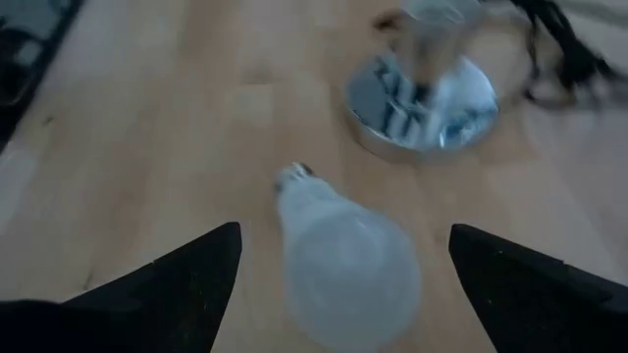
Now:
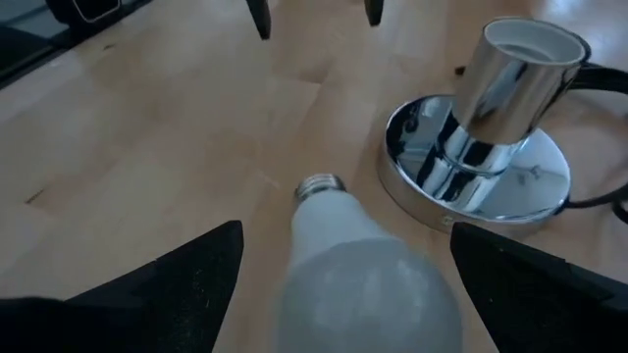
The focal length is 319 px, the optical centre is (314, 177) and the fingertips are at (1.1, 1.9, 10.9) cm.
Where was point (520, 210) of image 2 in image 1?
[468, 129]
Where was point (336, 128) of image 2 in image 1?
[302, 114]
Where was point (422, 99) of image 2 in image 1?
[363, 62]
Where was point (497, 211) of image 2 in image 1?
[452, 135]
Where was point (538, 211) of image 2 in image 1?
[479, 124]
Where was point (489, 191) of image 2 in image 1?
[439, 121]
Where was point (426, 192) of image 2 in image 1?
[396, 141]
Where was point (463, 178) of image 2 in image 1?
[418, 118]
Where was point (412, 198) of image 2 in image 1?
[388, 149]
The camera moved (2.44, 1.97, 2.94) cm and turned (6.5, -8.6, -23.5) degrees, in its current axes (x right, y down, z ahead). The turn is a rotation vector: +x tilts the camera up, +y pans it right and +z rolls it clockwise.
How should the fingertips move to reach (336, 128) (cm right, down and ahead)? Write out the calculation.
Same point in image 1: (302, 114)
Lens distortion: small
Corrected for the turn = (302, 114) rotated by (-6.5, 8.6, 23.5) degrees = (367, 160)
Disparity in y = 160 − 128 = 32 px
Pixels from centre = 160 − 177 = -17 px
Depth = (focal length × move down − pixels from centre × move ahead) ÷ disparity = (319 × 1.97 − (-17) × 2.94) ÷ 32 = (628.43 − (-49.98)) ÷ 32 = 678.41 ÷ 32 = 21.2 cm
Right of the camera = (x − centre x) × depth ÷ focal length = (336 − 314) × 21.2 ÷ 319 = 1.5 cm
Down from the camera = (y − centre y) × depth ÷ focal length = (128 − 177) × 21.2 ÷ 319 = -3.3 cm
Offset = (right, down, depth) − fingertips = (1.5, -3.3, 21.2) − (1.1, 1.9, 10.9) = (0.4, -5.2, 10.3) cm
Between the fingers? no
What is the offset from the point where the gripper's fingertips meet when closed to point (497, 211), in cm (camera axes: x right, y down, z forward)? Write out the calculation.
Same point in image 1: (452, 135)
Lens distortion: small
Corrected for the turn = (452, 135) rotated by (-6.5, 8.6, 23.5) degrees = (511, 242)
Disparity in y = 242 − 211 = 31 px
Pixels from centre = 242 − 177 = 65 px
Depth = (focal length × move down − pixels from centre × move ahead) ÷ disparity = (319 × 1.97 − 65 × 2.94) ÷ 31 = (628.43 − 191.1) ÷ 31 = 437.33 ÷ 31 = 14.1 cm
Right of the camera = (x − centre x) × depth ÷ focal length = (497 − 314) × 14.1 ÷ 319 = 8.1 cm
Down from the camera = (y − centre y) × depth ÷ focal length = (211 − 177) × 14.1 ÷ 319 = 1.5 cm
Offset = (right, down, depth) − fingertips = (8.1, 1.5, 14.1) − (1.1, 1.9, 10.9) = (7.0, -0.4, 3.2) cm
Between the fingers? no
